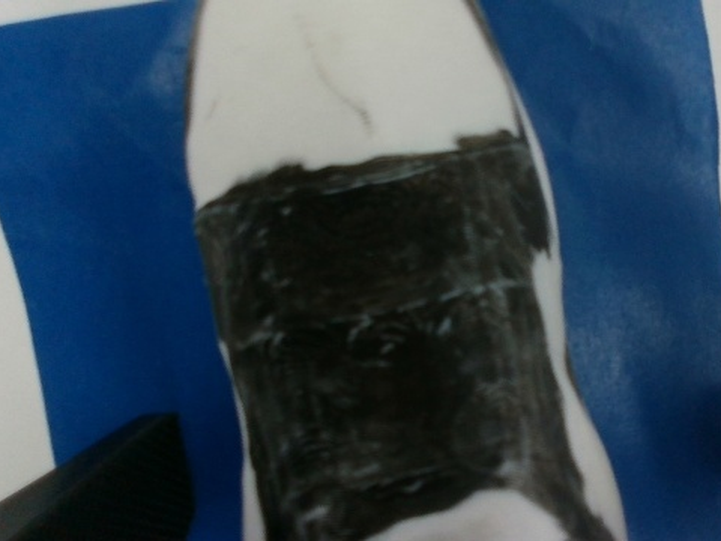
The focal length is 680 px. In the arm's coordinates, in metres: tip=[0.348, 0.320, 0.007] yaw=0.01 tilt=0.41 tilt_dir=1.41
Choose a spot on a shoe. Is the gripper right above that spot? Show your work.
Shoe: pixel (376, 346)
Going straight down, the gripper lands at: (482, 457)
Error right in the picture ~ -0.018 m
Error up in the picture ~ 0.021 m
Picture right, in the arm's axes = (cos(yaw), sin(yaw)) = (cos(0.01), sin(0.01)) = (1.000, 0.010)
Picture up, in the arm's axes = (-sin(yaw), cos(yaw)) = (-0.010, 1.000)
Move = error right * picture right + error up * picture up = -0.018 * (1.000, 0.010) + 0.021 * (-0.010, 1.000) = (-0.018, 0.021) m
New position = tip + move = (0.348, 0.320) + (-0.018, 0.021) = (0.330, 0.341) m
Length of the move = sqrt((-0.018)**2 + 0.021**2) = 0.028 m
Lined up (within 0.02 m)? 0.028 >= 0.02, so no
